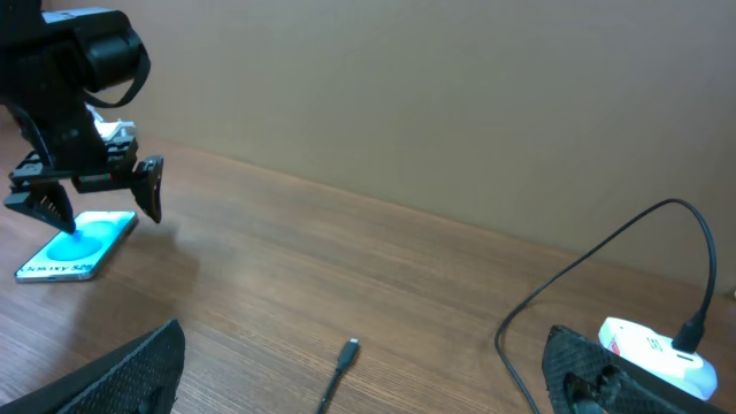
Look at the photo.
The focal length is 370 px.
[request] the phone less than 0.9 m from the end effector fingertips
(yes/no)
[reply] yes
